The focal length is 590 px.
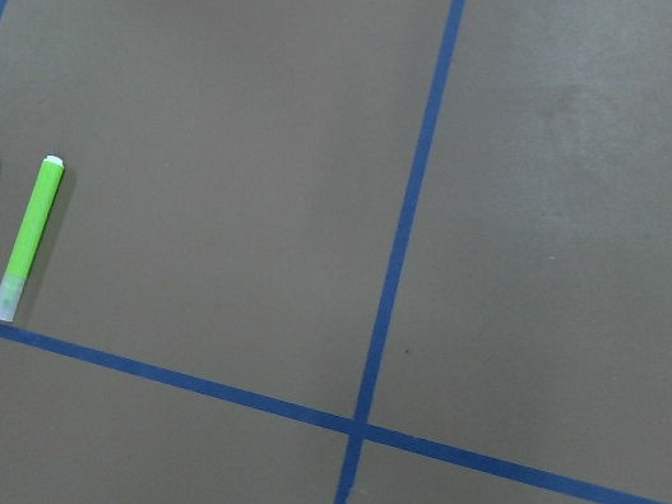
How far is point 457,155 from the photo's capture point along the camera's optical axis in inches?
16.40

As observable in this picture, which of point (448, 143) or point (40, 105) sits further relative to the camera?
point (40, 105)

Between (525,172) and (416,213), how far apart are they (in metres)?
0.08

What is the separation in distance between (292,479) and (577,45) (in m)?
0.36

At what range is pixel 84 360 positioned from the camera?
444 millimetres

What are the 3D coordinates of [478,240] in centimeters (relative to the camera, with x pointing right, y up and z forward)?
(9.8, 0.8, 40.0)

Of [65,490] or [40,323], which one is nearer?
[65,490]

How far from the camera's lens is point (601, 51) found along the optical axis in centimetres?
41.1

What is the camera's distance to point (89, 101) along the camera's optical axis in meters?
0.49

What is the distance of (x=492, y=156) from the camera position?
411 millimetres

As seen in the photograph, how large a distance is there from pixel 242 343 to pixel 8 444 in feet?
0.64

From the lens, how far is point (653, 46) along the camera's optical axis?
403 mm

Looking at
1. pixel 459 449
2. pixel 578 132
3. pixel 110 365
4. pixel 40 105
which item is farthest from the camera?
pixel 40 105

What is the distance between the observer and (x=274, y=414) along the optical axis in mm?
404

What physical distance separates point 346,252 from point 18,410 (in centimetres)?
27.3

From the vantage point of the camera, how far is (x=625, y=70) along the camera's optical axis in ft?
1.33

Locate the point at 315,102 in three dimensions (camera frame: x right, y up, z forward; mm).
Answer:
(-15, 114, 450)

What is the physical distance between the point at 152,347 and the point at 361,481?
7.02 inches

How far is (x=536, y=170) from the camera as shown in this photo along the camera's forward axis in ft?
1.32

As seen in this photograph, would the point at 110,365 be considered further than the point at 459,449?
Yes

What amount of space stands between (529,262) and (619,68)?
152 millimetres

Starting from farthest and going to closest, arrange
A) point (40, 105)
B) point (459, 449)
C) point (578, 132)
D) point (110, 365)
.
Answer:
1. point (40, 105)
2. point (110, 365)
3. point (578, 132)
4. point (459, 449)

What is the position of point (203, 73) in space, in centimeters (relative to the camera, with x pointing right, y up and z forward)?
(-10.6, 14.3, 47.7)
